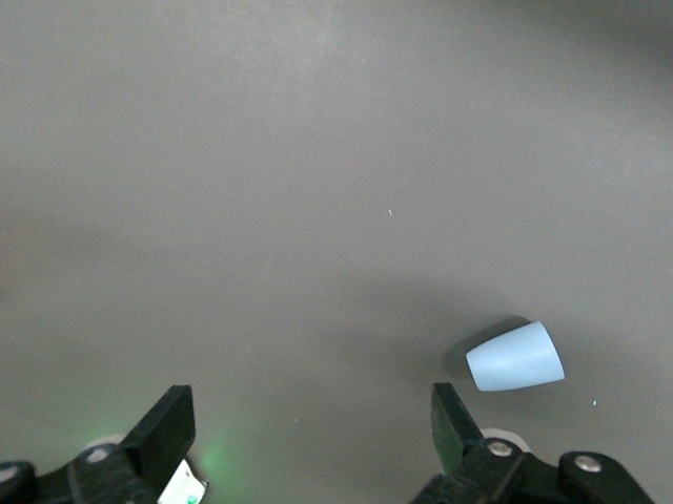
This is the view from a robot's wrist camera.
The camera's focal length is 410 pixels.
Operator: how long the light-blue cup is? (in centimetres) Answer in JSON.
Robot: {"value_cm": 10.7}
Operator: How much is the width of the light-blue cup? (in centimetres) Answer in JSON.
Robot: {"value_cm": 6.9}
